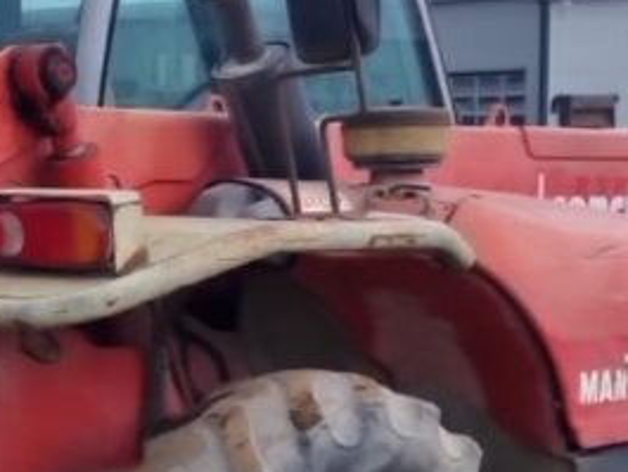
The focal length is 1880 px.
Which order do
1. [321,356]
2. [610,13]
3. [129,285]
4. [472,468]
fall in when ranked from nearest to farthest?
[129,285]
[472,468]
[321,356]
[610,13]

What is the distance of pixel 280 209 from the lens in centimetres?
383

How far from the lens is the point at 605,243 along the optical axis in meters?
4.28

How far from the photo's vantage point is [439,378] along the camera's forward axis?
168 inches

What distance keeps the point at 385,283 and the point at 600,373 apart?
1.75ft

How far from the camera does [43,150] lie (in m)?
3.61

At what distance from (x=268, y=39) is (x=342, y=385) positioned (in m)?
1.33

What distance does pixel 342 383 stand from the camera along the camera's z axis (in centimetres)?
348

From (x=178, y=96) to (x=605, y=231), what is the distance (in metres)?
1.02

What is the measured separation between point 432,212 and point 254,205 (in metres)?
0.37

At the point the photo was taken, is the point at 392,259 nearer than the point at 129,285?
No

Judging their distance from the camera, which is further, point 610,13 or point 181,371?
point 610,13

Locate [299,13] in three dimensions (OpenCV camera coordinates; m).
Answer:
(-0.03, -0.40, 3.38)

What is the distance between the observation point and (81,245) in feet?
10.1

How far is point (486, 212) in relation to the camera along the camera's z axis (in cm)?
400

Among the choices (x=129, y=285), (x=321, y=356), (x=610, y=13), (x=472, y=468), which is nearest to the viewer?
(x=129, y=285)

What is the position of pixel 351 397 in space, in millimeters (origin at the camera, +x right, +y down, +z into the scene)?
(69, 295, 3445)

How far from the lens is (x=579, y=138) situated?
18.0 feet

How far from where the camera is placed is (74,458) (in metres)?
3.55

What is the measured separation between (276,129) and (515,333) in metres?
0.68

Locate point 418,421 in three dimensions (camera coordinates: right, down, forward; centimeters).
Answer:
(20, 35, 355)

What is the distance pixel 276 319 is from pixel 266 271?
0.68ft

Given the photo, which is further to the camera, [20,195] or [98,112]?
[98,112]
